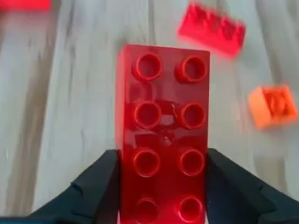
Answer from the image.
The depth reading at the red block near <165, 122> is 4 inches.
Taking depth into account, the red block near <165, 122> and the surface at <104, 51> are 6 inches apart.
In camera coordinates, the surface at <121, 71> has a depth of 4 inches.
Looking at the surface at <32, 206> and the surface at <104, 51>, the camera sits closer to the surface at <32, 206>.
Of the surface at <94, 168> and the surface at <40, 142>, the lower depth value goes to the surface at <94, 168>.
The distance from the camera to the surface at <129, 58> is 4 inches.
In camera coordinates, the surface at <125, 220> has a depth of 4 inches.
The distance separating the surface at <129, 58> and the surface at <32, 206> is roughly 6 inches.
